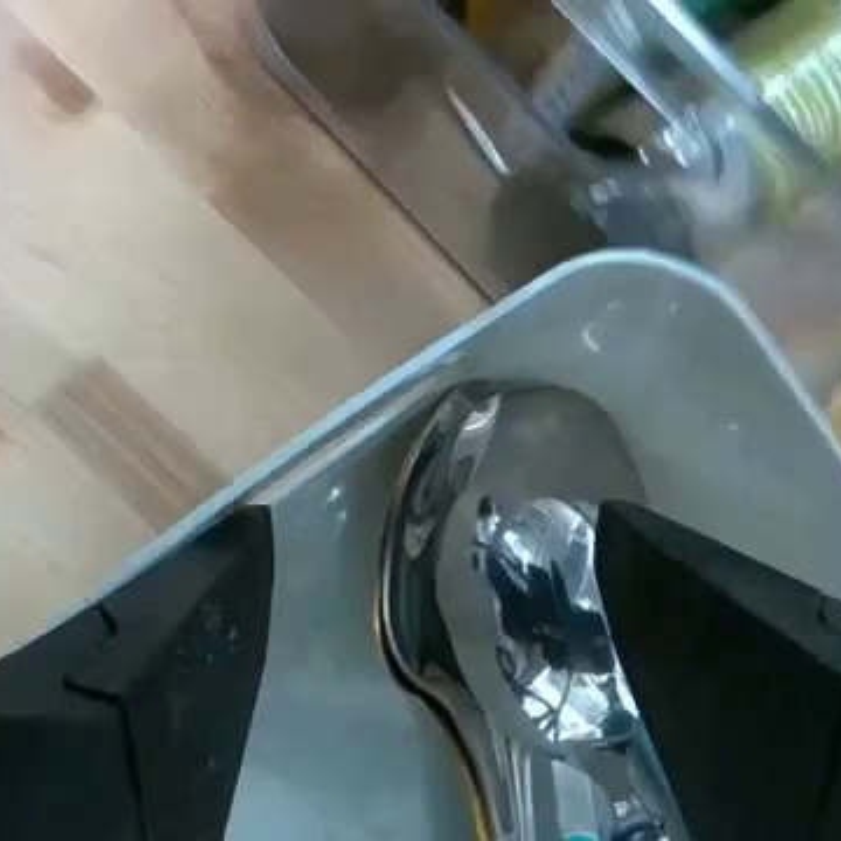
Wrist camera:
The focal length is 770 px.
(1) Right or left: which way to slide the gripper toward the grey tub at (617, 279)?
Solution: right
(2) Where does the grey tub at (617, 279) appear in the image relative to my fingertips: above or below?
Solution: above
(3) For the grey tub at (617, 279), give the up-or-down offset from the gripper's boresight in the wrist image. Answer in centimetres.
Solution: up: 3.5
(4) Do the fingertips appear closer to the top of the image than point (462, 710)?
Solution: yes
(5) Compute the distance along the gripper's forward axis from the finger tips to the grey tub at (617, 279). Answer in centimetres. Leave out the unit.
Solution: 1.6
